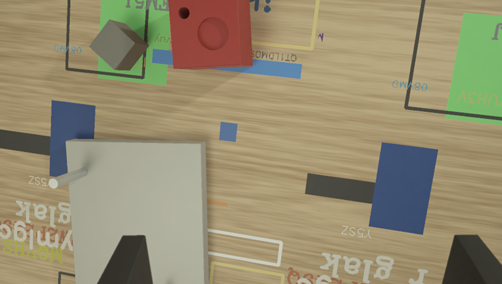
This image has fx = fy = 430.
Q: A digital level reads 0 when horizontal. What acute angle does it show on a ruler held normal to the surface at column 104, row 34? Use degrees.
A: About 90 deg.
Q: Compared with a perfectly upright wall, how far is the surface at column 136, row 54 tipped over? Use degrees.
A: About 0 deg.
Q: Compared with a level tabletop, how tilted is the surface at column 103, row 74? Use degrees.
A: About 0 deg.
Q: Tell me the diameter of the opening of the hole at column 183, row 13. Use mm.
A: About 10 mm.
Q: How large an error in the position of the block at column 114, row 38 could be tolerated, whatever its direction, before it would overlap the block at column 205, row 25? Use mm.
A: About 45 mm.
